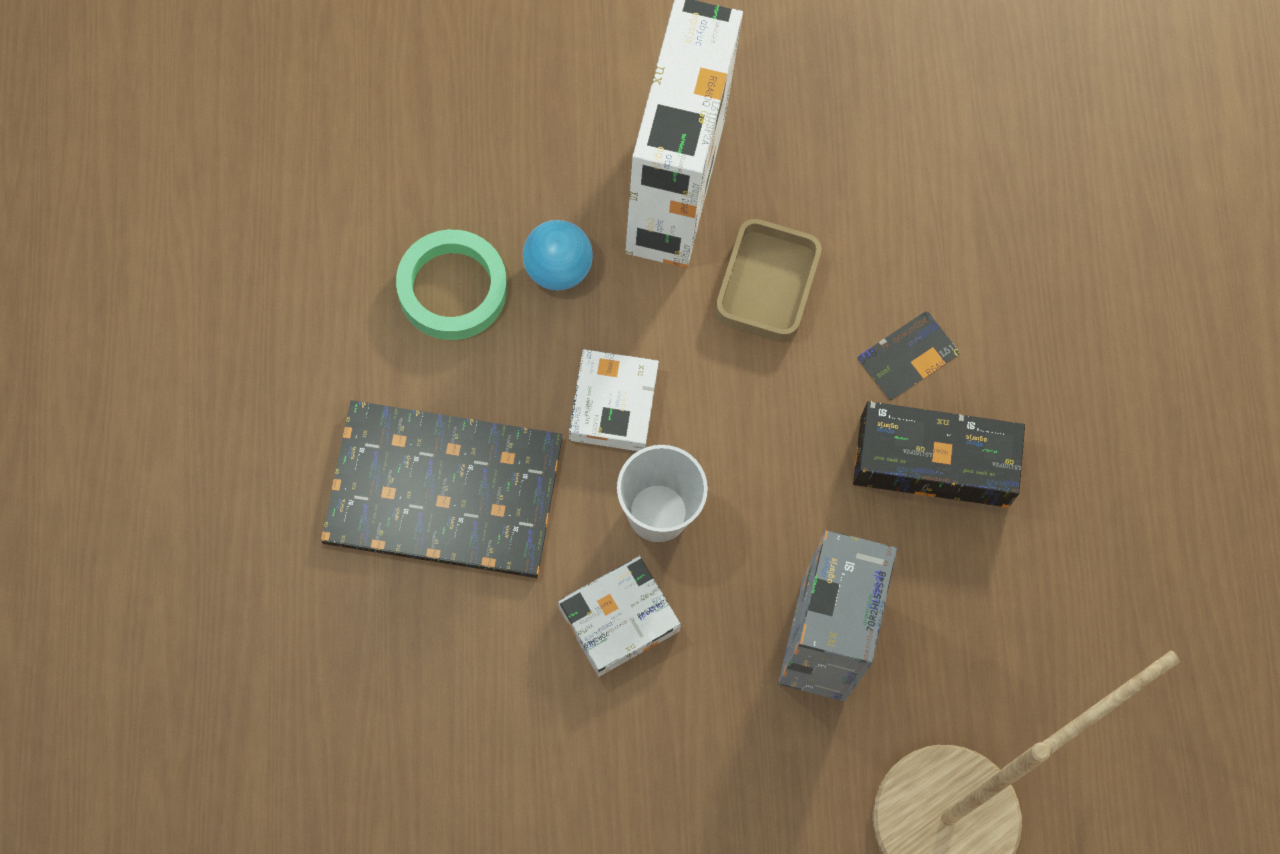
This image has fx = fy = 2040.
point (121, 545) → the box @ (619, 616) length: 46 centimeters
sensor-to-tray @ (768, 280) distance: 198 centimeters
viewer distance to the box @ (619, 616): 185 centimeters
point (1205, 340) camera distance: 198 centimeters
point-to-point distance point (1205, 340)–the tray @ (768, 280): 43 centimeters
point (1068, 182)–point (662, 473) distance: 52 centimeters
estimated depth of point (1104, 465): 194 centimeters
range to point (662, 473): 189 centimeters
